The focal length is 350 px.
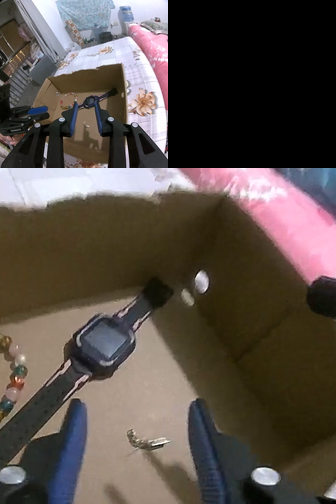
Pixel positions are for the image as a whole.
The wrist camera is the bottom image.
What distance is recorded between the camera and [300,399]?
27.3cm

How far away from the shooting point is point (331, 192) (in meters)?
0.59

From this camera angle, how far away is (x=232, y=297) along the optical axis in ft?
1.01

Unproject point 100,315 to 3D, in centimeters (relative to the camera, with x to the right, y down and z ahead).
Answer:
(-5.4, -1.6, 27.5)

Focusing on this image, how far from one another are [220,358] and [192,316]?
0.161 feet

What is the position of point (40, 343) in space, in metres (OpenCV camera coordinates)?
(-0.097, 0.006, 0.255)

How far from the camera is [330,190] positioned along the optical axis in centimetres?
59.1

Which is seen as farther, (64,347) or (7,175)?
(7,175)

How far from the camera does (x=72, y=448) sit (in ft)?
0.31

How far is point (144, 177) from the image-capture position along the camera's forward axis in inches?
17.52

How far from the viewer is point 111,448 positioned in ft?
0.77

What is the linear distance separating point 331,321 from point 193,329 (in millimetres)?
132

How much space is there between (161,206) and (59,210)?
85mm

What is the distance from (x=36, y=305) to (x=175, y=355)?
0.12m

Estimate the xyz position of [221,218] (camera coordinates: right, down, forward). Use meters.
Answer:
(0.048, -0.101, 0.291)

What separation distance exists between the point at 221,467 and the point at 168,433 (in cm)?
18.0

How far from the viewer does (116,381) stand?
0.27 m

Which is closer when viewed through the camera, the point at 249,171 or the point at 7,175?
the point at 7,175

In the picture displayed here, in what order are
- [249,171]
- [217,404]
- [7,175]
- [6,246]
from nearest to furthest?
[6,246]
[217,404]
[7,175]
[249,171]

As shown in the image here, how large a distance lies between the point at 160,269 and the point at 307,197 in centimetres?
45.2

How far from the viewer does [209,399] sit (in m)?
0.29

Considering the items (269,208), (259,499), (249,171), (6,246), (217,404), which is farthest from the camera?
(249,171)

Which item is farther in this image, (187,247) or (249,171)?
(249,171)
